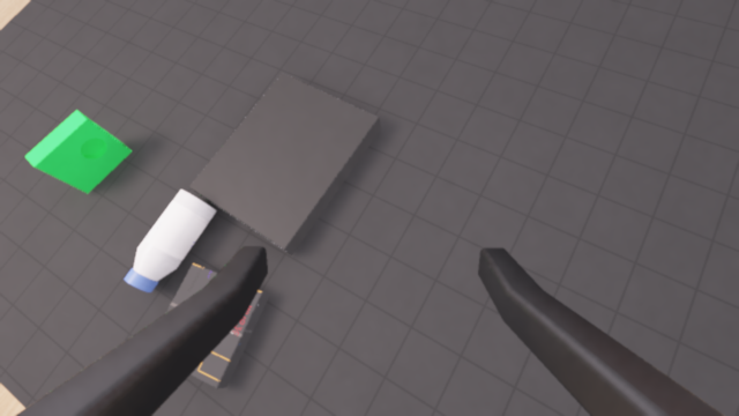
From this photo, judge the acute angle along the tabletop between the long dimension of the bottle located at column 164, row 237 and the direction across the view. Roughly 61°
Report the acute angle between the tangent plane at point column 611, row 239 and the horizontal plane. Roughly 0°
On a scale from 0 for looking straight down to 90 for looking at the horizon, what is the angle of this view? Roughly 24°
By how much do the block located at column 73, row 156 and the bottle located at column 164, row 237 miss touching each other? Roughly 0.13 m
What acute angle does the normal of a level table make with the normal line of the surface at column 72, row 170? Roughly 90°
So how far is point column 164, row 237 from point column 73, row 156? Roughly 0.17 m
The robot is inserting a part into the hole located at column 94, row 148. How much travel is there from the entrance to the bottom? Roughly 0.01 m
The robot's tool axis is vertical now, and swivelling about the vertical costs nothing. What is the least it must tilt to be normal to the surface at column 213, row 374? Roughly 0°
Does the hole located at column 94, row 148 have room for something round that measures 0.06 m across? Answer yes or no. No
